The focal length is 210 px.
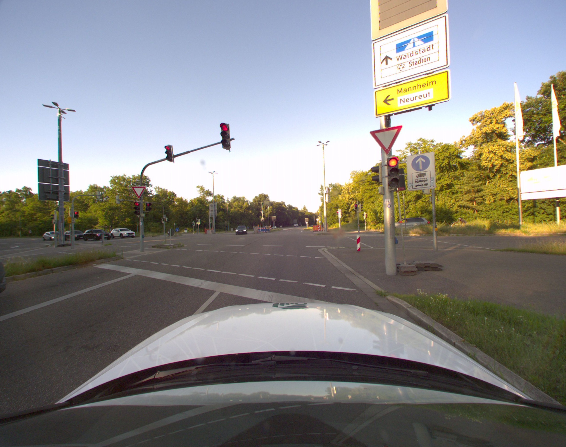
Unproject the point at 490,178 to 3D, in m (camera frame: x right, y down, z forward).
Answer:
(39.91, -8.36, 41.43)

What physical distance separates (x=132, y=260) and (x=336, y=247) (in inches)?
402

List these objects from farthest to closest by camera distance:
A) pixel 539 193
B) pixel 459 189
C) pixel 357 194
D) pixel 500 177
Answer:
1. pixel 357 194
2. pixel 459 189
3. pixel 500 177
4. pixel 539 193

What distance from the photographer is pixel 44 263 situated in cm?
721

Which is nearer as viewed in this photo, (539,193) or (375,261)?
(375,261)

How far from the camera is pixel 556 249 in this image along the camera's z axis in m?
7.82

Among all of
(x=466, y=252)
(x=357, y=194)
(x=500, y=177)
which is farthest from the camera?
(x=357, y=194)

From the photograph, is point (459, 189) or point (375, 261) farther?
point (459, 189)

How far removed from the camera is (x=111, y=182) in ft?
216

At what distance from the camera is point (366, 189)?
54521mm

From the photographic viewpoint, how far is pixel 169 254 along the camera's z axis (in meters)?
11.6

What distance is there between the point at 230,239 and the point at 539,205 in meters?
41.1

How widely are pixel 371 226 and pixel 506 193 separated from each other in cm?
2058

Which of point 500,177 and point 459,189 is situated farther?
point 459,189

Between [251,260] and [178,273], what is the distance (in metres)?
2.82

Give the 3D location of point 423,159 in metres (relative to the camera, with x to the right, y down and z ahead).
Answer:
(3.46, -1.57, 5.36)

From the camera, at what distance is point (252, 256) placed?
966 centimetres

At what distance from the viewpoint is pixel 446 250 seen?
32.2 feet

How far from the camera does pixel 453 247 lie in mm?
10675

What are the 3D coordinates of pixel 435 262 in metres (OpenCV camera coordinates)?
(4.99, 1.32, 7.13)

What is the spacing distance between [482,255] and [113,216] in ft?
272

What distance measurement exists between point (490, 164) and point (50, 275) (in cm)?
4690

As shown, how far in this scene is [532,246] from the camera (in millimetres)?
8478
